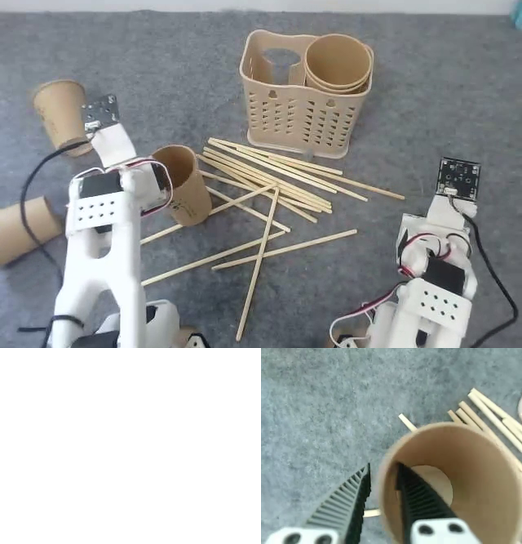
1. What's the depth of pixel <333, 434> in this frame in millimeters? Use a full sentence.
Pixel <333, 434> lies at roughly 196mm from the camera.
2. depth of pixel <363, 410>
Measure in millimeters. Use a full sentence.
Pixel <363, 410> lies at roughly 195mm from the camera.
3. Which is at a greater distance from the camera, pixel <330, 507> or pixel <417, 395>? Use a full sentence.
As for pixel <330, 507> and pixel <417, 395>, the farther away is pixel <417, 395>.
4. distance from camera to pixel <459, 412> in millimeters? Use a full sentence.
In camera coordinates, pixel <459, 412> has a depth of 196mm.
